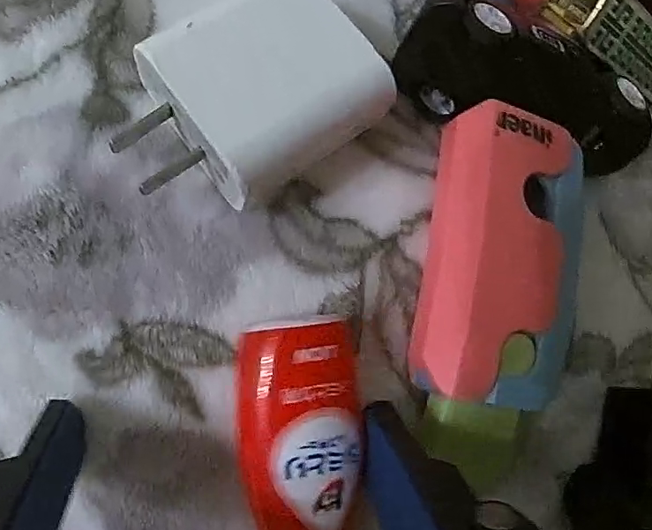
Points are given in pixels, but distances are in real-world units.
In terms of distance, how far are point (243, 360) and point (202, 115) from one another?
1.93 inches

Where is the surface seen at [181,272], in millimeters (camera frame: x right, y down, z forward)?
(-33, 2, 120)

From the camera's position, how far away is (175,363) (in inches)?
4.60

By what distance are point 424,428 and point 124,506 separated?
0.235 feet

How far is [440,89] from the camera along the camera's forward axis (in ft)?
0.42

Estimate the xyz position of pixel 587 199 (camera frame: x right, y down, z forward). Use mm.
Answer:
(79, -19, 148)

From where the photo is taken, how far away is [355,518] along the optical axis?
107mm

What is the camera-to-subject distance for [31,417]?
108mm

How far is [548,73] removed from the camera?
116 millimetres

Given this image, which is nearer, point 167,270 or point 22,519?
point 22,519

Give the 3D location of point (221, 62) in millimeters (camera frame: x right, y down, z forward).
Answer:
(-20, -41, 102)

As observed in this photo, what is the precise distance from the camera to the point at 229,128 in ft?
0.33

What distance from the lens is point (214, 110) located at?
10.1 cm

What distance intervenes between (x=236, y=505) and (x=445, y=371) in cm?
5.6

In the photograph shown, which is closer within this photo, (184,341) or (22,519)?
(22,519)

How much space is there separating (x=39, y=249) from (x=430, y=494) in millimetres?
99

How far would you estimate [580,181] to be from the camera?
0.13 meters

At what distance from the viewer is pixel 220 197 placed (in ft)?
0.41

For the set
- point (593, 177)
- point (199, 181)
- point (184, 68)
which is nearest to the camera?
point (184, 68)

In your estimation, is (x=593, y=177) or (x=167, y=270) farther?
(x=593, y=177)

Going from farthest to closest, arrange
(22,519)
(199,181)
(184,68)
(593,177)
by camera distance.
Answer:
(593,177), (199,181), (184,68), (22,519)

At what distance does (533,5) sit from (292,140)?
8.8 cm
